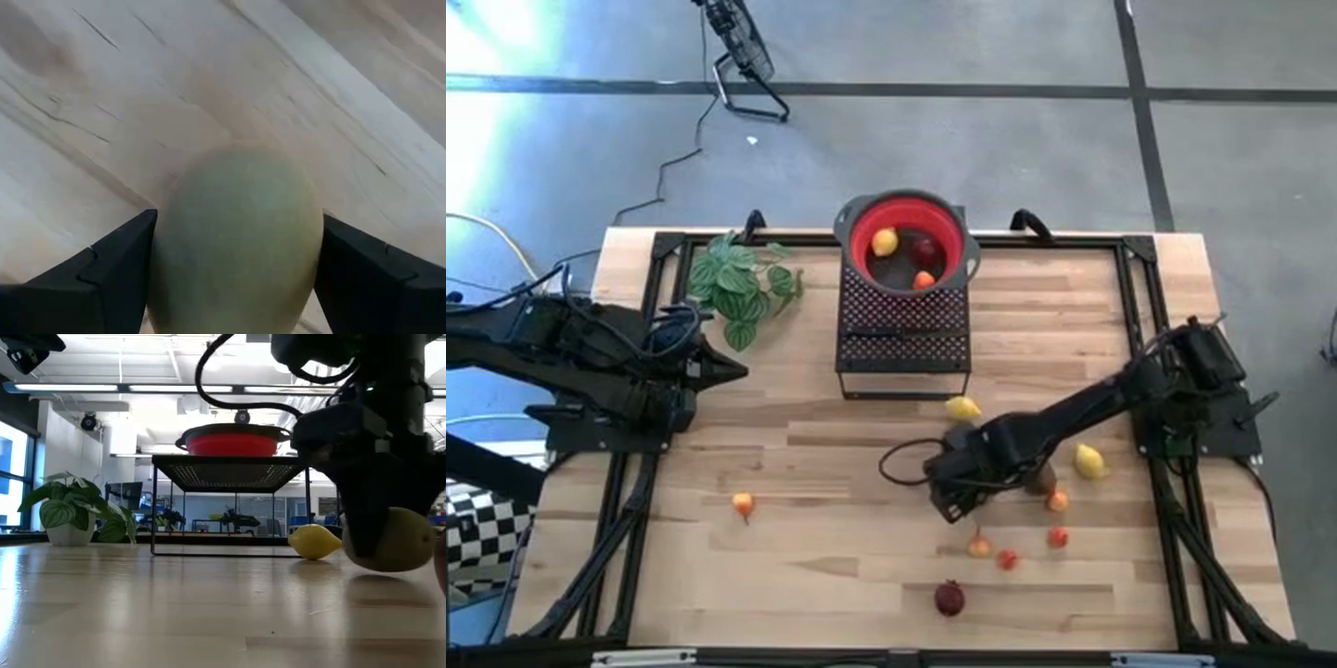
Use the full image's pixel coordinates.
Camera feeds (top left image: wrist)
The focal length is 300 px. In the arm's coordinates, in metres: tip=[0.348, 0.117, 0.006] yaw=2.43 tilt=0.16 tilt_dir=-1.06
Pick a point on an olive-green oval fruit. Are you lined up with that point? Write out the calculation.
Olive-green oval fruit: at (234, 236)
Spot straight below the gripper: (233, 217)
Error right in the picture ≈ 0.002 m
Error up in the picture ≈ 0.011 m, after correcting for the viewing angle (in raw pixels, the point is below the landing spot)
Picture right, in the arm's axes = (cos(yaw), sin(yaw)) = (cos(2.43), sin(2.43)) = (-0.757, 0.653)
Picture up, in the arm's axes = (-sin(yaw), cos(yaw)) = (-0.653, -0.757)
Move = error right · picture right + error up · picture up = 0.002 · (-0.757, 0.653) + 0.011 · (-0.653, -0.757) = (-0.009, -0.007) m
Target = tip + move = (0.348, 0.117) + (-0.009, -0.007) = (0.339, 0.110) m
Length of the move = √((-0.009)² + (-0.007)²) = 0.011 m
Lined up (within 0.02 m)? 0.011 < 0.02, so yes
